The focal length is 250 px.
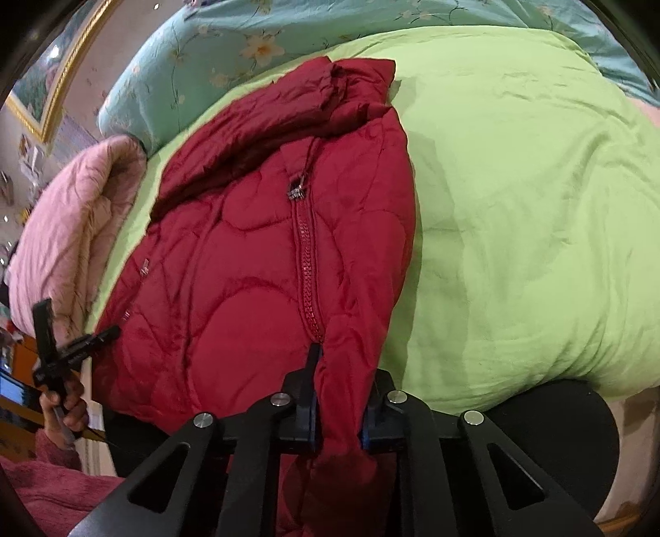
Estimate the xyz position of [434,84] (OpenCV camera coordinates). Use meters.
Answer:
(0.135, -0.281, 0.251)

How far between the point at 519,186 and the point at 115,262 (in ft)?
2.715

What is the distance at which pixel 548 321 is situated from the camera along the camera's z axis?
0.310ft

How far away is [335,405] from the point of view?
8.0 centimetres

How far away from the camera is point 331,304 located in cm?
12.1

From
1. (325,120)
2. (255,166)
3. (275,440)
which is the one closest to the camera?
(275,440)

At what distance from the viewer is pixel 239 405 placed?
13.7 centimetres

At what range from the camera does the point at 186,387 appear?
0.631 feet

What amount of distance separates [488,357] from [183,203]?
0.398 m

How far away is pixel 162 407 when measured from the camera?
20.6 cm

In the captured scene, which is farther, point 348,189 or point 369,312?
point 348,189

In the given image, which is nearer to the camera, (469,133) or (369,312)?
(369,312)

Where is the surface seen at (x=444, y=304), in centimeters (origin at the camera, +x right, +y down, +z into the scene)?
(5.8, 0.8, 12.8)

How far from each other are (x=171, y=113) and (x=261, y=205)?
711 millimetres

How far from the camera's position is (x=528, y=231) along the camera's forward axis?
121 mm

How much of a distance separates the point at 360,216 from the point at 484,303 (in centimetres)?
8.0

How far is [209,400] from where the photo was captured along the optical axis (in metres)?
0.149

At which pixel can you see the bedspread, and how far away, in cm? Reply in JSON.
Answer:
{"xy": [516, 206], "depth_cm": 13.3}
